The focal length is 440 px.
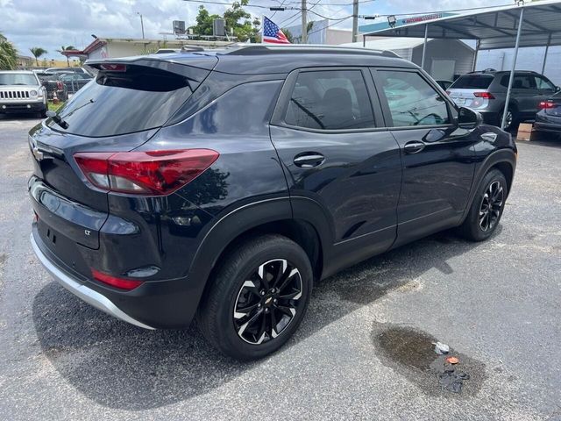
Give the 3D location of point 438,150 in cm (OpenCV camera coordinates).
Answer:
(131, -50, 364)

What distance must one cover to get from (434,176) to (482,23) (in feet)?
47.3

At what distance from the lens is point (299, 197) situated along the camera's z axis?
8.64 ft

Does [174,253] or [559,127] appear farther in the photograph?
[559,127]

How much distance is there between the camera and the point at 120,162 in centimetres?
212

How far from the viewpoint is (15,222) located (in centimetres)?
509

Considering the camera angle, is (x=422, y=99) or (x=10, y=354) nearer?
(x=10, y=354)

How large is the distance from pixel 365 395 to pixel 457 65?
26.0 m

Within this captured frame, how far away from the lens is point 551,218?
17.8 feet

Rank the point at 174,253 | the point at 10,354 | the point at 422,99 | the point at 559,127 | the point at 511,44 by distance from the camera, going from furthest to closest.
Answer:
the point at 511,44, the point at 559,127, the point at 422,99, the point at 10,354, the point at 174,253

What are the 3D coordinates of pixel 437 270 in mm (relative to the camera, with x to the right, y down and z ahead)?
(1430, 546, 3986)

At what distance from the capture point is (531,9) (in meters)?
11.7

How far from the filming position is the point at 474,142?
4.05m

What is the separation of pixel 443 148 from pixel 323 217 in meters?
1.50

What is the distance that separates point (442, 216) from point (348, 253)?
1251 mm

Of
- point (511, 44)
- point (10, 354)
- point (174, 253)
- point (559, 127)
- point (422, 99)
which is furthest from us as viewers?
point (511, 44)

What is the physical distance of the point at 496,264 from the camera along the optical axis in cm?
413

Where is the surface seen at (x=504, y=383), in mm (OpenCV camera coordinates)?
(1302, 1007, 2551)

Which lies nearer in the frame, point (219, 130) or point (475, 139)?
point (219, 130)

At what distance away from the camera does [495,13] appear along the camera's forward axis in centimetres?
1310

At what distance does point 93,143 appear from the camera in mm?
2291

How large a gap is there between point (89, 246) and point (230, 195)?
0.78 metres

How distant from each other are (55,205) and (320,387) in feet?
6.02
